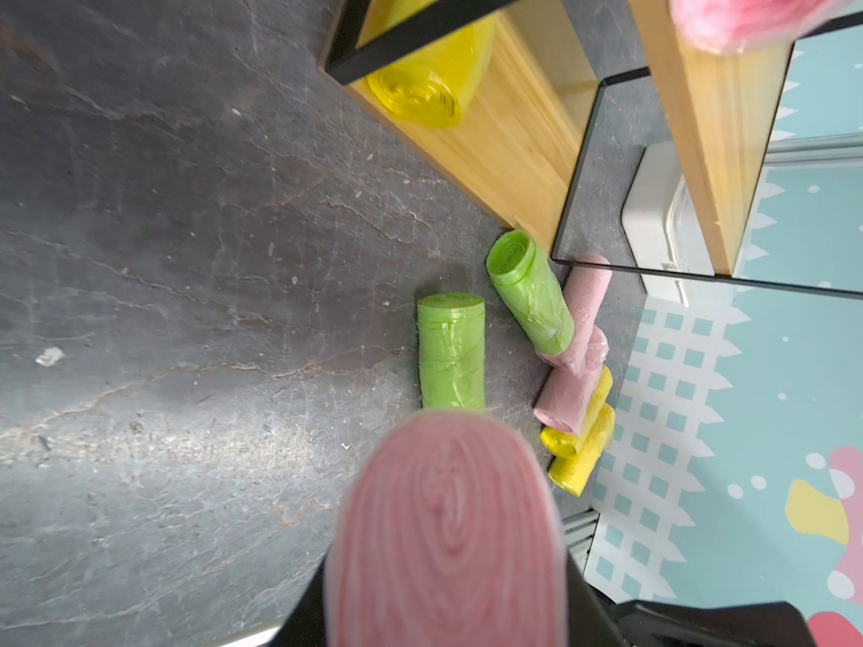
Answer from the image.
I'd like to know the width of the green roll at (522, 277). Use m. 0.051
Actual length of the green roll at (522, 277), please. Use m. 0.134
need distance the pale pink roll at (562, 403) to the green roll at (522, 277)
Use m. 0.188
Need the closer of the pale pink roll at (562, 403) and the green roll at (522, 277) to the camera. green roll
